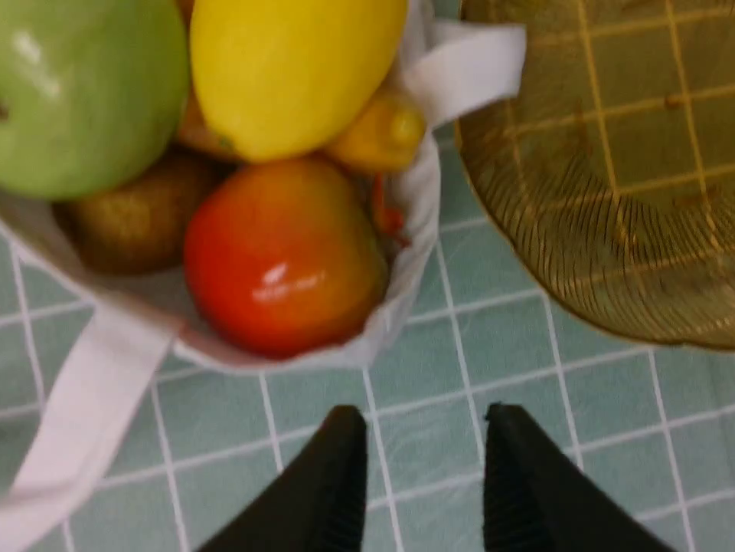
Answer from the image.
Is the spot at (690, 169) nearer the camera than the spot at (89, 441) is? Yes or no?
No.
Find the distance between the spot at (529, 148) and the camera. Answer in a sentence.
It's 34.1 cm away.
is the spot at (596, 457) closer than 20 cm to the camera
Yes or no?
No.
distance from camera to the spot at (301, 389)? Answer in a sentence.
I'd say 32.9 cm.
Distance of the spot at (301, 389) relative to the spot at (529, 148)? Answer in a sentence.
The distance is about 16.2 cm.
